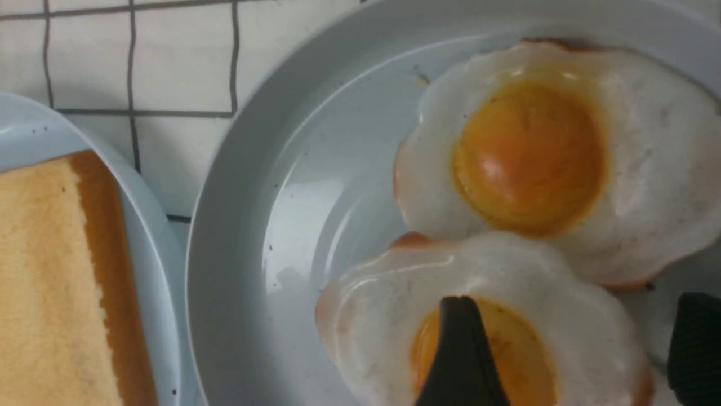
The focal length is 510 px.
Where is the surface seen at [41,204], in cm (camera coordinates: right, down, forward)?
(-12.8, -0.3, 19.9)

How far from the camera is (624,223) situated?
0.128 m

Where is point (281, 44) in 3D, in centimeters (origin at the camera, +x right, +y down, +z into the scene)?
(-3.0, -5.7, 17.2)

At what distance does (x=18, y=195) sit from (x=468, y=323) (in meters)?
0.192

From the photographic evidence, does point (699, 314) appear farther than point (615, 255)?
No

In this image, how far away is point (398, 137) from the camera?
0.156 m

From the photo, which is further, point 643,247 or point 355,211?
point 355,211

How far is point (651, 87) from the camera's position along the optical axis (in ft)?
0.402

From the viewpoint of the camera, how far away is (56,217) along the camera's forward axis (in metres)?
0.196

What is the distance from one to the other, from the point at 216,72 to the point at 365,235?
0.082 m

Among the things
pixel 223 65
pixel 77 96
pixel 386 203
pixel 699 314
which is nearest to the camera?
pixel 699 314

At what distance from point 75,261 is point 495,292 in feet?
0.515

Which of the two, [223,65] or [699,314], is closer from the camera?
[699,314]

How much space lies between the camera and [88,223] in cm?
19.2

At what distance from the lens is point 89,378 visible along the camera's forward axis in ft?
0.661

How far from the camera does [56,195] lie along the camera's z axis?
7.67 inches

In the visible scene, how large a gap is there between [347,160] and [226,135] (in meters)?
0.038

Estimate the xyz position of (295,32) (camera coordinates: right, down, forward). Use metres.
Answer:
(-0.025, -0.060, 0.170)

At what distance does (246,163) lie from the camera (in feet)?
0.534

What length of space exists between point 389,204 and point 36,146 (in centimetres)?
16.5

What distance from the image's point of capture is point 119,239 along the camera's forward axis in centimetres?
20.0

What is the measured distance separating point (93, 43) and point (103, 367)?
0.128 metres

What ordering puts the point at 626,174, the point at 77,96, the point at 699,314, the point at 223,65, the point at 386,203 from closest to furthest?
the point at 699,314, the point at 626,174, the point at 386,203, the point at 223,65, the point at 77,96
